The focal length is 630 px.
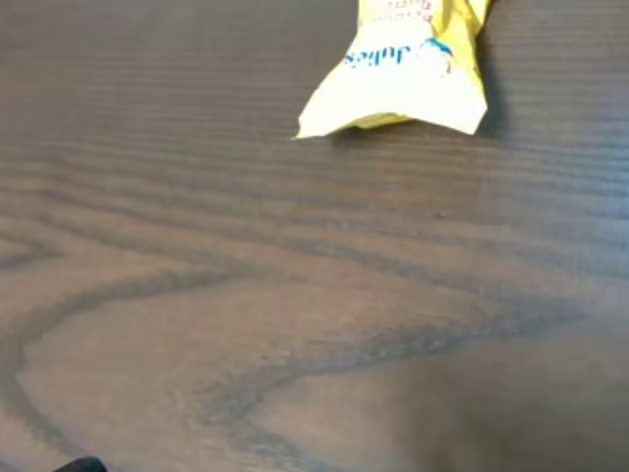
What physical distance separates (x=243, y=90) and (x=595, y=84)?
138mm

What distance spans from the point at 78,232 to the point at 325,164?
0.336 feet

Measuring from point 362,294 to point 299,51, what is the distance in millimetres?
117

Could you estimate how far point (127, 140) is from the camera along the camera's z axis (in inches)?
10.97

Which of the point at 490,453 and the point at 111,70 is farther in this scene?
the point at 111,70

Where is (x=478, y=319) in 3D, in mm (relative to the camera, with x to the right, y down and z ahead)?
(50, 25, 186)

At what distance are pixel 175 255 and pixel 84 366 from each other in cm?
4.9

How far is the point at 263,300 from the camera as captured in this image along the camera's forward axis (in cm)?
21.7

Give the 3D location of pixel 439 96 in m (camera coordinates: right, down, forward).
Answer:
(0.040, -0.044, 0.196)

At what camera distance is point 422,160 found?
221 millimetres

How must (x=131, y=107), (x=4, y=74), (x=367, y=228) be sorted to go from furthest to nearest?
1. (x=4, y=74)
2. (x=131, y=107)
3. (x=367, y=228)

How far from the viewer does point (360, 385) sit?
18.9 centimetres

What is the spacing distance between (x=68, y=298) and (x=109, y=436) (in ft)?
0.196

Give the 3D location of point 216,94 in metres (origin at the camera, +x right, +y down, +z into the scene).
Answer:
(-0.039, -0.058, 0.274)

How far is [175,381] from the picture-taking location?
21.4cm

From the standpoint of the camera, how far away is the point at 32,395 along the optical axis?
0.232 m

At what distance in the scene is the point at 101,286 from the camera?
0.245 m

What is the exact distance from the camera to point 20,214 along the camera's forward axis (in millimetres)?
279

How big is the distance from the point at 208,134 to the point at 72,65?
95 mm

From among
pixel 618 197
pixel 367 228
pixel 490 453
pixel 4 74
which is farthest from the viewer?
pixel 4 74

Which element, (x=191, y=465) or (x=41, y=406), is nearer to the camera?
(x=191, y=465)

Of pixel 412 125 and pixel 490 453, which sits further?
pixel 412 125

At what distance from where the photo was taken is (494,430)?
16.8 centimetres
